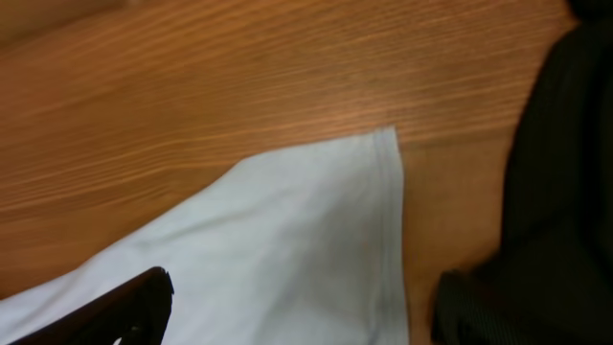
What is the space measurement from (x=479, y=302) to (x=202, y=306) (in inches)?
8.84

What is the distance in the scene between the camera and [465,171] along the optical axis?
214 mm

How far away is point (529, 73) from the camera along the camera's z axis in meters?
0.209

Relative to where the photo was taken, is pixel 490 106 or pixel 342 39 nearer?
pixel 490 106

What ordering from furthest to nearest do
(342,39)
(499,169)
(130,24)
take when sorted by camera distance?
1. (130,24)
2. (342,39)
3. (499,169)

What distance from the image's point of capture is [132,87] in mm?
267

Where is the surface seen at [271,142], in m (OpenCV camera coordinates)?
(-0.025, -0.022, 0.242)

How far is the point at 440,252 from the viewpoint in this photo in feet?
0.703

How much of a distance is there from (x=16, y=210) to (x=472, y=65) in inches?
15.94

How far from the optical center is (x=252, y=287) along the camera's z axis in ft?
0.783

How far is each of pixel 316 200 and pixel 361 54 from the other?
11.5 cm

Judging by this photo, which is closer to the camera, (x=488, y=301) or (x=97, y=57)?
(x=488, y=301)

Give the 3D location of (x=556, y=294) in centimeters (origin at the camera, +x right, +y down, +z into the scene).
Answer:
(15.9, 7.8, 19.3)

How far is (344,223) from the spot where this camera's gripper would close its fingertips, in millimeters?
137

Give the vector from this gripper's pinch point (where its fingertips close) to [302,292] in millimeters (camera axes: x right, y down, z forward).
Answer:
(-1, 56, 136)

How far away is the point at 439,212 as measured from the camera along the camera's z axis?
0.216 metres

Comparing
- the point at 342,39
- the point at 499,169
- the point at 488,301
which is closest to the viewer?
the point at 488,301

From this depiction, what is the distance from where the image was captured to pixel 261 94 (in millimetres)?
245

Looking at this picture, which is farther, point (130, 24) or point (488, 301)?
point (130, 24)

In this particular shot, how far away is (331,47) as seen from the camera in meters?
0.236

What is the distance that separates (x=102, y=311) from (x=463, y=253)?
21.3cm

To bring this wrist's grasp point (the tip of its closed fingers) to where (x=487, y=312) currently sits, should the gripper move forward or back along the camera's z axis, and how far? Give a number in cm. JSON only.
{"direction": "back", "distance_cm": 2.5}

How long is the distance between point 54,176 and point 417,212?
1.026ft

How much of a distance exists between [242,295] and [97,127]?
0.194 meters

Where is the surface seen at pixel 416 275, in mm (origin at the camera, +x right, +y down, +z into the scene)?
(79, 73, 217)

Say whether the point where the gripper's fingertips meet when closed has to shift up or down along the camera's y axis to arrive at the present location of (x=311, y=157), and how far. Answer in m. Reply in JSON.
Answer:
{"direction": "up", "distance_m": 0.045}

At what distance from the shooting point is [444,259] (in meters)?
0.214
